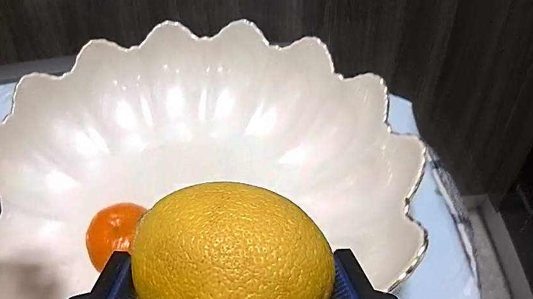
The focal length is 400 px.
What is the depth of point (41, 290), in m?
0.207
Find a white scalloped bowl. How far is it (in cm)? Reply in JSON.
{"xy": [173, 111], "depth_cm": 31.2}
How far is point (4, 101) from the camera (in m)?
0.372
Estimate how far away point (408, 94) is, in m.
0.556
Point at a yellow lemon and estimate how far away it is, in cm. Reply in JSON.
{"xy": [230, 262], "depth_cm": 9.2}
